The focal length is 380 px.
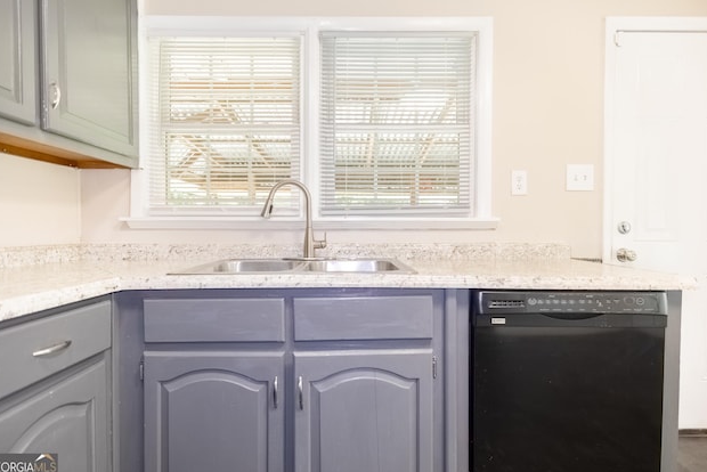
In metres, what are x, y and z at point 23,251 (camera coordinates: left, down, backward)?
(1.24, 0.06, -1.40)

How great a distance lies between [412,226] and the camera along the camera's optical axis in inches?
69.0

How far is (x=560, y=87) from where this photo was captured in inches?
69.5

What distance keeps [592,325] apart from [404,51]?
4.53ft

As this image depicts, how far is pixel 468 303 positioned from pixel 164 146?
1.52 meters

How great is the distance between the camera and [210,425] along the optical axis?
1.13m

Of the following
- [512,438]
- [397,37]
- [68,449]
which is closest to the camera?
[68,449]

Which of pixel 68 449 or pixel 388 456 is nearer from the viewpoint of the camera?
pixel 68 449

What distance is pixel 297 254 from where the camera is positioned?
176 cm

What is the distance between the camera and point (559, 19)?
1.76m

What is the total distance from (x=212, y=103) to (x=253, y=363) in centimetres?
125

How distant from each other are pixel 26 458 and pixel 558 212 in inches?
79.7

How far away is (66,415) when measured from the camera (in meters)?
0.95

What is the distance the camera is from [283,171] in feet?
5.86

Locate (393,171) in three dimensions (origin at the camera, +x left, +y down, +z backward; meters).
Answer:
(-0.19, -0.31, -1.79)

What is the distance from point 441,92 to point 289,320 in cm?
128

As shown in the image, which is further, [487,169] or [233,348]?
[487,169]

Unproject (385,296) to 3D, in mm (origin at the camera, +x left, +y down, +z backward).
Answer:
(-100, 189, -1172)

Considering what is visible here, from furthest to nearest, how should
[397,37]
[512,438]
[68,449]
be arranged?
1. [397,37]
2. [512,438]
3. [68,449]

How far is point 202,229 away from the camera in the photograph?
1.75 meters

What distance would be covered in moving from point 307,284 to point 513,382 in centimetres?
69

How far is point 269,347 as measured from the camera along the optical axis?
116 centimetres
